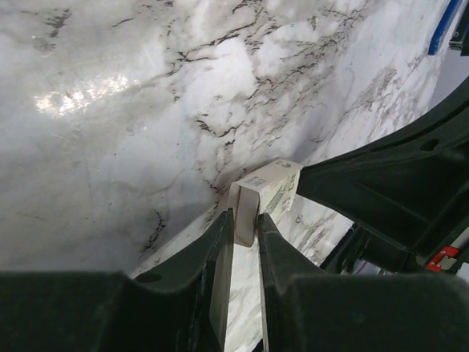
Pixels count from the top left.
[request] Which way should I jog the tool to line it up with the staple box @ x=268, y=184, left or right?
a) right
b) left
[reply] a) right
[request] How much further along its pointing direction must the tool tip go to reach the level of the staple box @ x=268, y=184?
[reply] 0.018m
